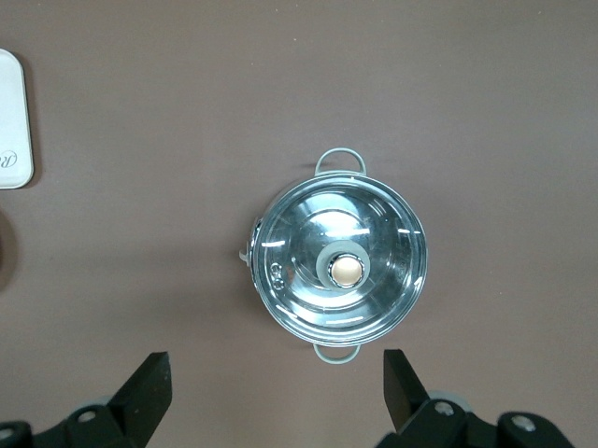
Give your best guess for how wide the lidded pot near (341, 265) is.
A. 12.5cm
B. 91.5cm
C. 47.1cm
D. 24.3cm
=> D
